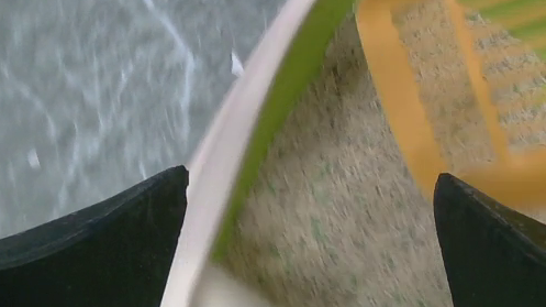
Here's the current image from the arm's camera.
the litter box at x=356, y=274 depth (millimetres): 299
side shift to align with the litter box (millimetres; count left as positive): -26
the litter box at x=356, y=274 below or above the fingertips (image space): below
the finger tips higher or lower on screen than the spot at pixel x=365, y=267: higher
